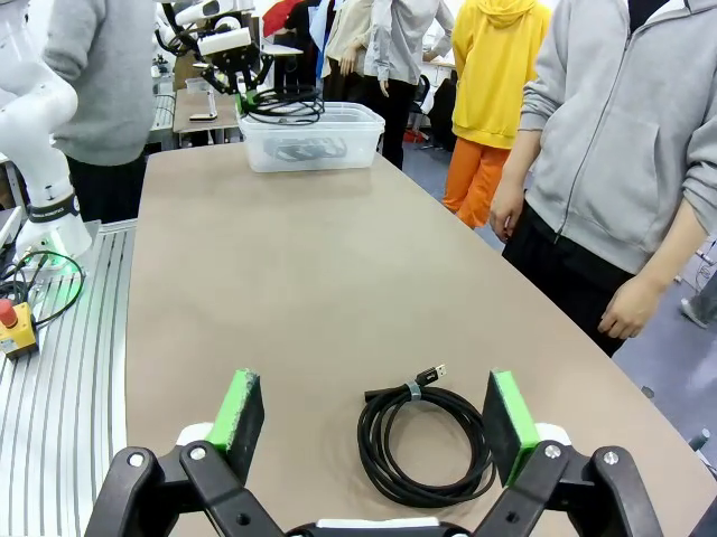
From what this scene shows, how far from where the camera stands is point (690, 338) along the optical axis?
191.1cm

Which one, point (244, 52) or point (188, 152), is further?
point (188, 152)

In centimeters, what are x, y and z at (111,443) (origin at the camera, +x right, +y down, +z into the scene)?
(-35.7, 23.1, 46.6)

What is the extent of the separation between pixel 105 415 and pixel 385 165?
819mm

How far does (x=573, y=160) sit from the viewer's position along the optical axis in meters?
0.64

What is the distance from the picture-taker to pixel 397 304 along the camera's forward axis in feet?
1.80

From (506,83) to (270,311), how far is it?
1.54m

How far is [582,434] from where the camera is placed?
390mm

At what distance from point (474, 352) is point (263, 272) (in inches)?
12.39

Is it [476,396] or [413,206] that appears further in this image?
[413,206]

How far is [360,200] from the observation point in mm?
799

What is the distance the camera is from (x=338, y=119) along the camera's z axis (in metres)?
1.02

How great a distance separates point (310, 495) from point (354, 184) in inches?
26.49

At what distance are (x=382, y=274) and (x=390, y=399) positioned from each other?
245 mm

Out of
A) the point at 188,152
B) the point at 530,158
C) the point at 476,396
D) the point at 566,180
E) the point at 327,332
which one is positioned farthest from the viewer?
the point at 188,152

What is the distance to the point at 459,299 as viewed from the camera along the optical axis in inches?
22.48

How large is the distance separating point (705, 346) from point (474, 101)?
2.06 m

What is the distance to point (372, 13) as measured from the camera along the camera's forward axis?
157.1cm

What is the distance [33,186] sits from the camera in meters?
0.64

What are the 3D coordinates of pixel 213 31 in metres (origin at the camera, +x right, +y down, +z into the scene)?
(-0.226, -0.382, 0.505)

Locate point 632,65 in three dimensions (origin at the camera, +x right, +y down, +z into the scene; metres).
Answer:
(0.445, -0.355, 0.487)

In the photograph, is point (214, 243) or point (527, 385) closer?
point (527, 385)

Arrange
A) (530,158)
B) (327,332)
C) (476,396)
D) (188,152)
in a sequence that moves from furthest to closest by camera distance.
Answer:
(188,152) > (530,158) > (327,332) > (476,396)
